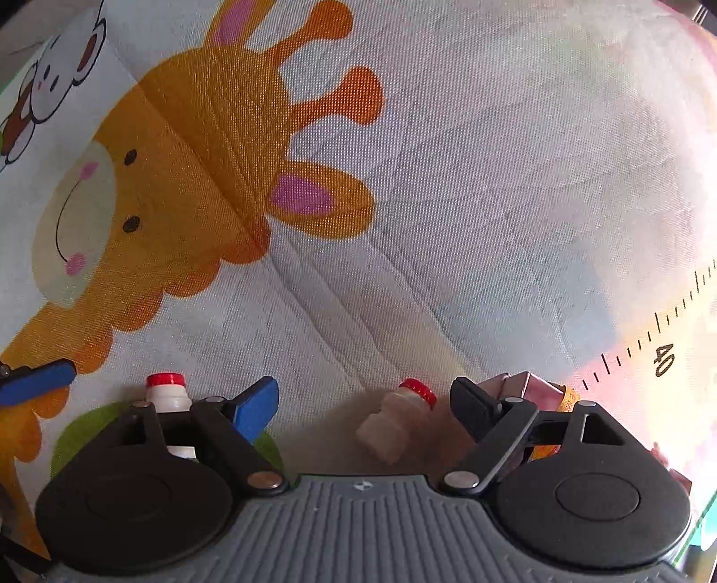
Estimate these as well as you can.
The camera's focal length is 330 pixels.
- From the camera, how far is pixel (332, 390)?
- 0.182 metres
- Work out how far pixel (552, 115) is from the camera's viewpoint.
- 0.129 metres
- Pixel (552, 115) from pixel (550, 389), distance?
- 0.132 metres
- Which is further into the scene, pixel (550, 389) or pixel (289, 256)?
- pixel (289, 256)
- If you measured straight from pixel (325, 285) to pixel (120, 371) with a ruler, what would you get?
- 0.137 metres
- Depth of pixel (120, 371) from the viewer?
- 0.155 metres
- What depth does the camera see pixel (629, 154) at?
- 0.128 metres
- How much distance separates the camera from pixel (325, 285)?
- 0.197 metres
